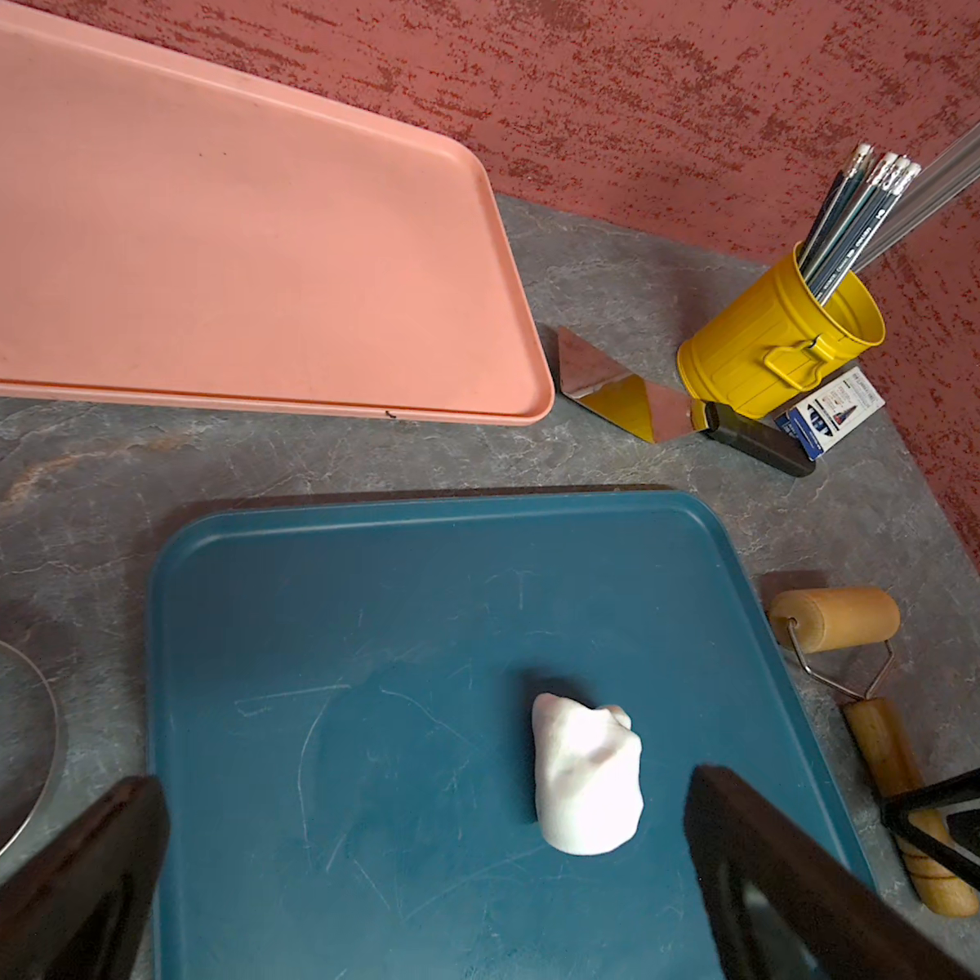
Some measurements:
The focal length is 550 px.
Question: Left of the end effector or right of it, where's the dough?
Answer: Right.

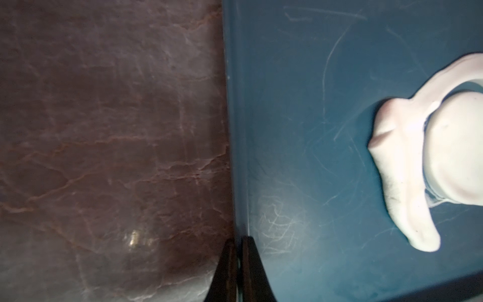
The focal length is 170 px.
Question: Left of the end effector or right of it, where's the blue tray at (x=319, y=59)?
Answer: Right.

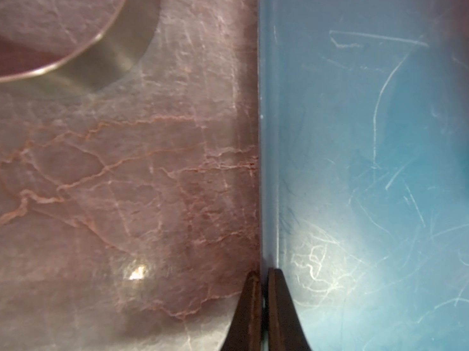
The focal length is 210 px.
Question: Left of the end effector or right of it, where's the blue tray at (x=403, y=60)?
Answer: Right.

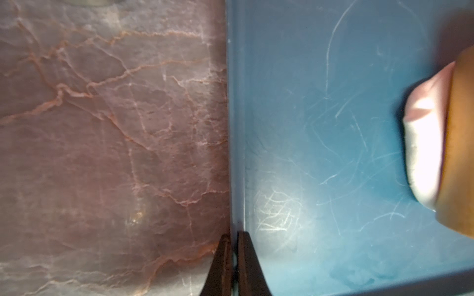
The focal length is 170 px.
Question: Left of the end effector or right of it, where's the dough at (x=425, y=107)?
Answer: Right.

